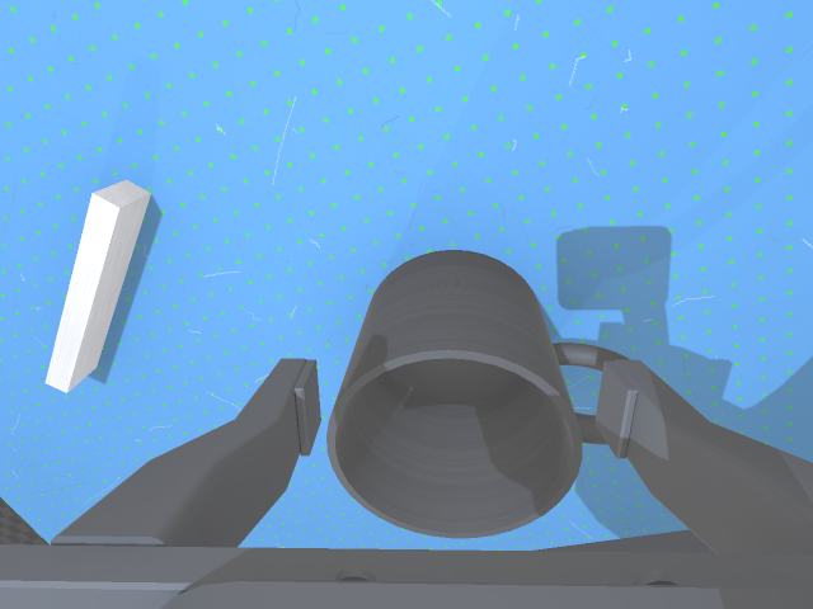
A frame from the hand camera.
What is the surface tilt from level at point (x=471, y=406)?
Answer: 89°
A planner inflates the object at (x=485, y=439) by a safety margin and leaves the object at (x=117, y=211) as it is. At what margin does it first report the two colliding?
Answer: 10.8 centimeters
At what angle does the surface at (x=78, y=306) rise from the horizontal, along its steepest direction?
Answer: 0°
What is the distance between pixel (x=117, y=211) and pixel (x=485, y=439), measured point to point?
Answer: 18.4 centimeters
